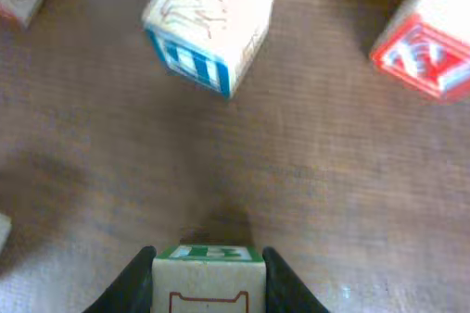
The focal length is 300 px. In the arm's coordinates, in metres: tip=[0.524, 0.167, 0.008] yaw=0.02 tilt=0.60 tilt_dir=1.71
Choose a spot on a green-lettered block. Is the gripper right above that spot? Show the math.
Green-lettered block: pixel (209, 293)
Spot straight below the gripper: (206, 262)
Error right in the image ≈ 0.003 m
Error up in the image ≈ -0.003 m
Image right, in the arm's axes = (cos(yaw), sin(yaw)) = (cos(0.02), sin(0.02)) = (1.000, 0.020)
Image up, in the arm's axes = (-sin(yaw), cos(yaw)) = (-0.020, 1.000)
Move = error right * image right + error up * image up = 0.003 * (1.000, 0.020) + (-0.003) * (-0.020, 1.000) = (0.003, -0.003) m
Target = tip + move = (0.524, 0.167) + (0.003, -0.003) = (0.527, 0.164) m
Distance to move = sqrt(0.003^2 + (-0.003)^2) = 0.004 m
Lined up (within 0.02 m)? 0.004 < 0.02, so yes
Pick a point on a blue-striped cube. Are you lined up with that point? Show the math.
Blue-striped cube: pixel (209, 33)
Spot straight below the gripper: (206, 262)
Error right in the image ≈ 0.002 m
Error up in the image ≈ 0.067 m
Image right, in the arm's axes = (cos(yaw), sin(yaw)) = (cos(0.02), sin(0.02)) = (1.000, 0.020)
Image up, in the arm's axes = (-sin(yaw), cos(yaw)) = (-0.020, 1.000)
Move = error right * image right + error up * image up = 0.002 * (1.000, 0.020) + 0.067 * (-0.020, 1.000) = (0.001, 0.067) m
Target = tip + move = (0.524, 0.167) + (0.001, 0.067) = (0.525, 0.234) m
Distance to move = sqrt(0.001^2 + 0.067^2) = 0.067 m
Lined up (within 0.02 m)? 0.067 >= 0.02, so no
